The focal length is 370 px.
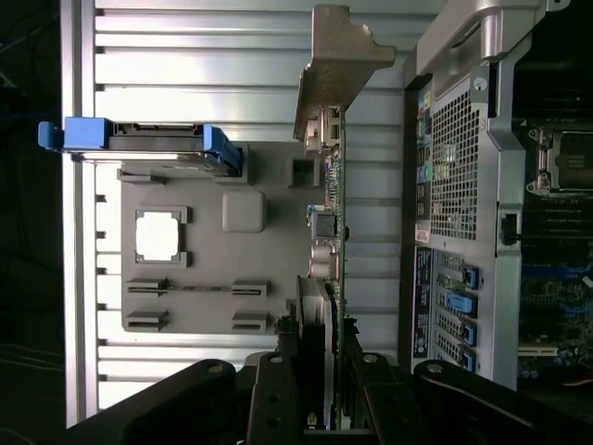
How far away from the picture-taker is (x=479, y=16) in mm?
233

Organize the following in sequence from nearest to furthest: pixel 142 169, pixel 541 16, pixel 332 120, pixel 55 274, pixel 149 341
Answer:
pixel 332 120 < pixel 541 16 < pixel 142 169 < pixel 149 341 < pixel 55 274

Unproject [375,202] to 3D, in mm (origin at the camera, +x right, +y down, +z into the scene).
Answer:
(86, -26, 392)

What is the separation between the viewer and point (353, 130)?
15.33 inches

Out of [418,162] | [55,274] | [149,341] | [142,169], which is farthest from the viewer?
[55,274]

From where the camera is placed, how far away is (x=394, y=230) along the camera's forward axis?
15.47 inches

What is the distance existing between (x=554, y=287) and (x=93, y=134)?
0.45 meters

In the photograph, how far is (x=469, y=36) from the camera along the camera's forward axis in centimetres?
28.3

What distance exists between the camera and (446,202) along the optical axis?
1.007ft

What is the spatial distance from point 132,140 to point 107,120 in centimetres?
2.0

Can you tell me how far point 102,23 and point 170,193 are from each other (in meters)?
0.20

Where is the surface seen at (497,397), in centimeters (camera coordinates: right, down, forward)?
(4.9, 4.1, 8.8)

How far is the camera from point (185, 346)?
0.40 meters

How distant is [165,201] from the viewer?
387 millimetres

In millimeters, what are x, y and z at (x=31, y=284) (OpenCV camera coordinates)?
(-920, 198, 1254)

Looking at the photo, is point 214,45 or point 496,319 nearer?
point 496,319

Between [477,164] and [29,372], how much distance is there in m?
1.58

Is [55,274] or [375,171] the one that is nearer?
[375,171]

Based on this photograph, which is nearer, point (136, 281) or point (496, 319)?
point (496, 319)

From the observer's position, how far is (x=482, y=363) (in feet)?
0.80

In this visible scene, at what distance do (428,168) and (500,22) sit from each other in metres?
0.14

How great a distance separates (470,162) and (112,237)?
359 millimetres

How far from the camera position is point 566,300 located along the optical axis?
0.38 metres
